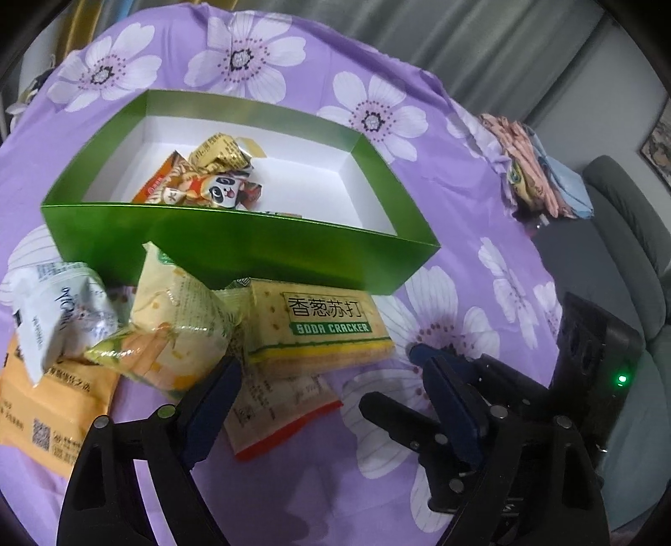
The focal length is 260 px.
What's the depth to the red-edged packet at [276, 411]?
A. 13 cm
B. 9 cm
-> A
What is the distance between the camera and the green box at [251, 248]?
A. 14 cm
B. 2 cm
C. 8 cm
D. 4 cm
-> A
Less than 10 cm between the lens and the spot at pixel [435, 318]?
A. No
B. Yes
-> A
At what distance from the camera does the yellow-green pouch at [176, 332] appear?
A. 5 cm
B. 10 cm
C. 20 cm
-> B
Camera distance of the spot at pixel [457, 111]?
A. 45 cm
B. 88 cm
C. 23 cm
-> A
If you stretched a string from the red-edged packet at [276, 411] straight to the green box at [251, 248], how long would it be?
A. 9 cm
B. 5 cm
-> A
